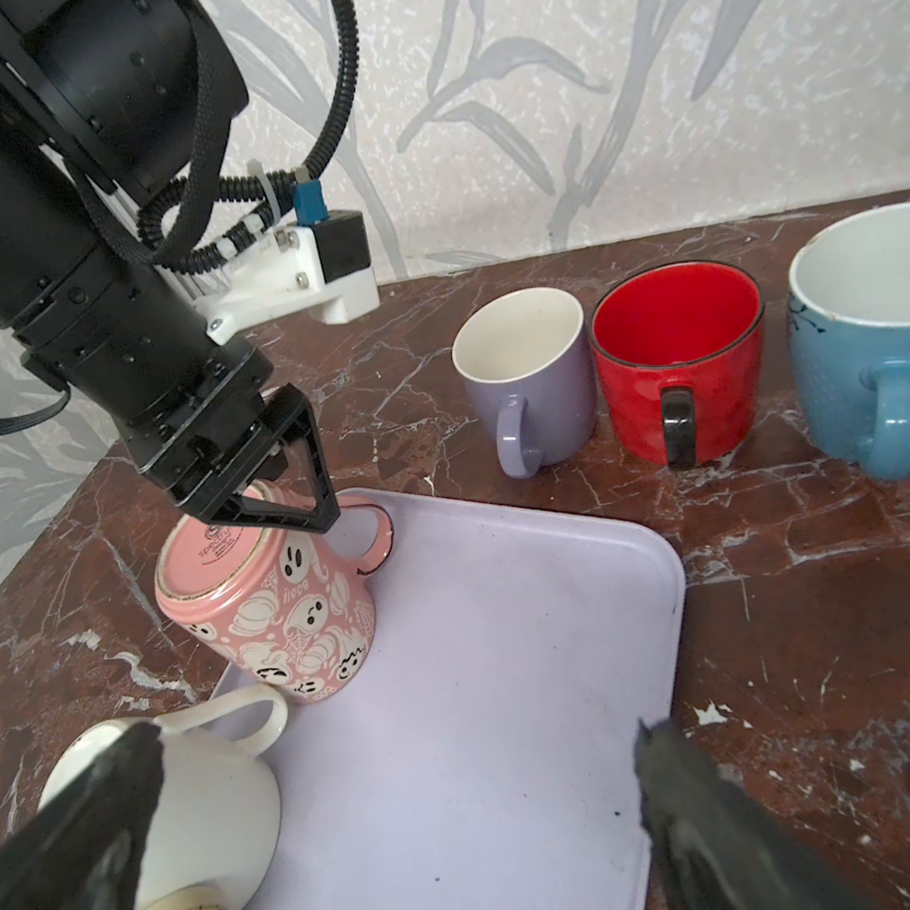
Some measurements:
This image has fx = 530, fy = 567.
Does the straight-line distance between the gripper's fingertips and the tray at (x=514, y=705) exceed 10 centimetres? Yes or no?
yes

On the image's horizontal axis, does the pink mug fall left or right of the tray at (x=514, y=705)?
left

